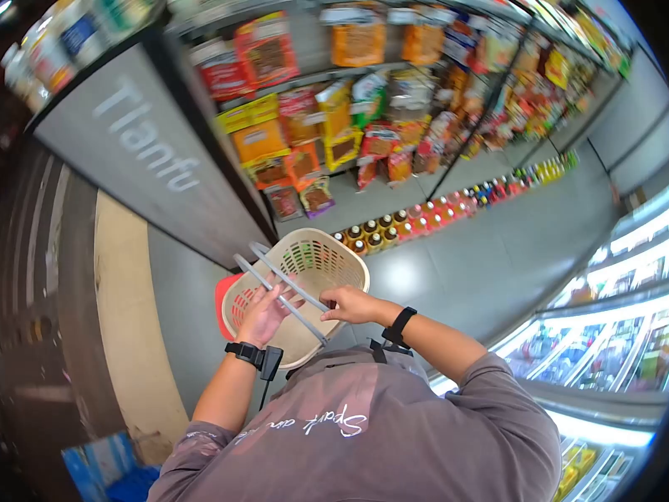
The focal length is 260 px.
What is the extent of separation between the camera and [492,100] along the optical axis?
99.2 cm

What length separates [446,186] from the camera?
4.640 feet

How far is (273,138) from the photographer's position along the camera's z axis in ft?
2.929

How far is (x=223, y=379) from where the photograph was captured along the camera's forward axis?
38.6cm

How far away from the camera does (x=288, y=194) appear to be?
49.82 inches

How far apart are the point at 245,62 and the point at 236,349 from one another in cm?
70.6

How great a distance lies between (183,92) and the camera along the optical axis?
0.346 metres

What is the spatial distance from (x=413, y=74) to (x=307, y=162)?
62.2cm

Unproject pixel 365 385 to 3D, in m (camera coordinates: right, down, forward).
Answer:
(0.049, 0.192, 0.332)

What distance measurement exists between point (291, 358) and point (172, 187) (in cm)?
68.0

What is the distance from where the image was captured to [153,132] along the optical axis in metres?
0.381

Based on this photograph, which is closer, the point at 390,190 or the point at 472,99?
the point at 472,99

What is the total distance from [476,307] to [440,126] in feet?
6.416

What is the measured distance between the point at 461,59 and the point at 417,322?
0.989m

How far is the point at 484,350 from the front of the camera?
1.184ft

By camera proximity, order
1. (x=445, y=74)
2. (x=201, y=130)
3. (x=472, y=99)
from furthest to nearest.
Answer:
(x=472, y=99)
(x=445, y=74)
(x=201, y=130)

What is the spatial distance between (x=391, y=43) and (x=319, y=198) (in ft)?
2.950

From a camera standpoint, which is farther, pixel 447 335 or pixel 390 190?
pixel 390 190

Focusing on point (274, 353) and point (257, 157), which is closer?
point (274, 353)

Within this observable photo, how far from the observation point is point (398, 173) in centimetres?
146.9

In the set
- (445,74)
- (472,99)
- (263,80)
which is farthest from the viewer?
(472,99)

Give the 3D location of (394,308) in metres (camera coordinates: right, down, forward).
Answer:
(0.112, 0.106, 0.464)

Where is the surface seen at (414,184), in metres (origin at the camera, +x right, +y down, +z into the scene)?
(0.495, -0.404, 1.490)
